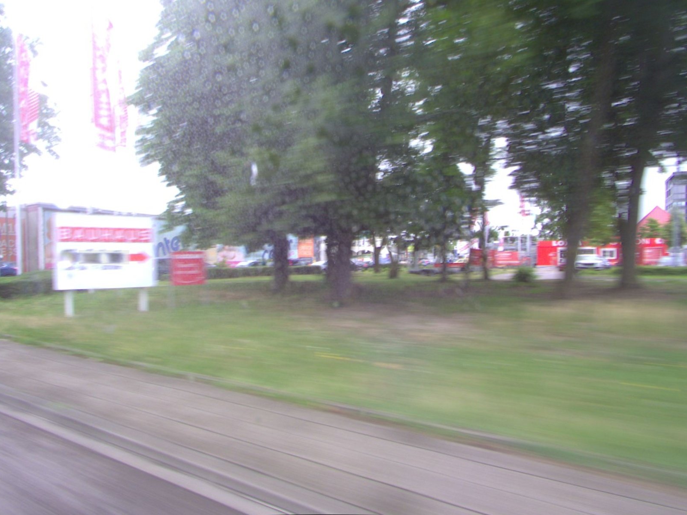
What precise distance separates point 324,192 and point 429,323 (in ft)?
12.0

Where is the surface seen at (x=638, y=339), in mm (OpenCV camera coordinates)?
(5019, 1349, 7446)

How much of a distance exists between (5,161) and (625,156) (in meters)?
36.2

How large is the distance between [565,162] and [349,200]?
6907 mm

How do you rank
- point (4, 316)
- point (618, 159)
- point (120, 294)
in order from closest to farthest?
point (4, 316) → point (120, 294) → point (618, 159)

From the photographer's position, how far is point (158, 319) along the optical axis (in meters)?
9.65

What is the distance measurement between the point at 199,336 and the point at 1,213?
42838 millimetres

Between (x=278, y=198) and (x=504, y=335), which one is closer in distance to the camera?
(x=504, y=335)

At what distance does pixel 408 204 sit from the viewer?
11.8 m

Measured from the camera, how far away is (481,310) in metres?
11.7

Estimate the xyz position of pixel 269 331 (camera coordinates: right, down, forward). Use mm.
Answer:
(-1421, 1370, 8034)

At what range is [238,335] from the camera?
758cm

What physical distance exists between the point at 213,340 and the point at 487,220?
69.9 feet

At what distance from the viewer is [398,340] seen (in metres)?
7.52

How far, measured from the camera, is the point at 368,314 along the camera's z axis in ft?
36.6

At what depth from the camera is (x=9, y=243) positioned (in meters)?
32.5

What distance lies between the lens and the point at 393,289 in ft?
62.4

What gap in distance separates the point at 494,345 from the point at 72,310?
1091 cm

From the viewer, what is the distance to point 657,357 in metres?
6.13

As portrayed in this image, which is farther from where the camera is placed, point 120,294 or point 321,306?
point 120,294

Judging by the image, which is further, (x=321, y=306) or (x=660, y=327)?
(x=321, y=306)

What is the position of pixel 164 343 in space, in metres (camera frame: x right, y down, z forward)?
(-2.91, 1.35, 6.68)

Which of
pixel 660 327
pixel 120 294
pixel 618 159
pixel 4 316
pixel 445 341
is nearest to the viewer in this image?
pixel 445 341
